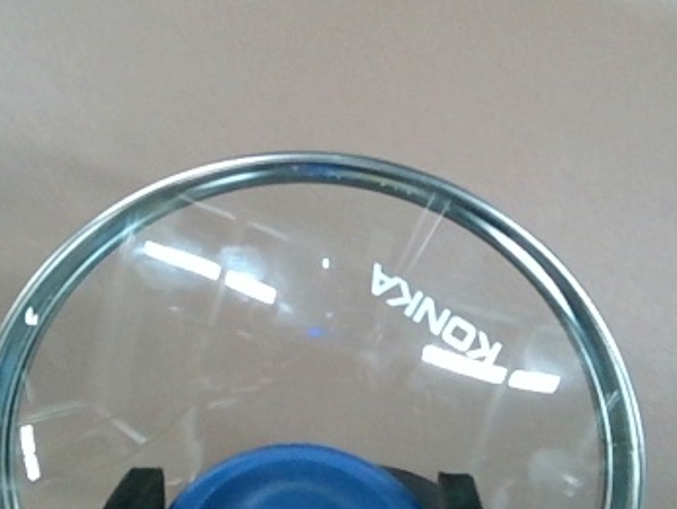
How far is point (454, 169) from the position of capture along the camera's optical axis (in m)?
0.449

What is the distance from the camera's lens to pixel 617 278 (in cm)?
46.2

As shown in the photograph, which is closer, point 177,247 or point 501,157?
point 177,247

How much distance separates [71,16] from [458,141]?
0.761 feet

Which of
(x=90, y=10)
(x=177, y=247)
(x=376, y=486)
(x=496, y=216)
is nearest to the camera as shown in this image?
(x=376, y=486)

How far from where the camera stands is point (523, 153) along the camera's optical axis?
45.3 centimetres

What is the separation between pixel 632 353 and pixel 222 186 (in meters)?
0.355

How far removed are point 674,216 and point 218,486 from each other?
39.8cm

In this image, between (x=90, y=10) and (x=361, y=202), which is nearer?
(x=361, y=202)

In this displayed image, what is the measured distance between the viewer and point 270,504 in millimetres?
150

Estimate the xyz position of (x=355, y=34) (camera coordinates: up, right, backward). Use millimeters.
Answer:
(128, 10, -441)

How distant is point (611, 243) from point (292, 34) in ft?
0.751

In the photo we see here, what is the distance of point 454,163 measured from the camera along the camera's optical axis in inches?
17.68

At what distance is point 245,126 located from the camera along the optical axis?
43.6cm

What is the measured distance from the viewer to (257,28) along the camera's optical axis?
435 mm

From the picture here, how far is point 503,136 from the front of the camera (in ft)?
1.483

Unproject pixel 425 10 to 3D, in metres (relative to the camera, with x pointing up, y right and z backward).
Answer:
(0.143, 0.051, -0.445)
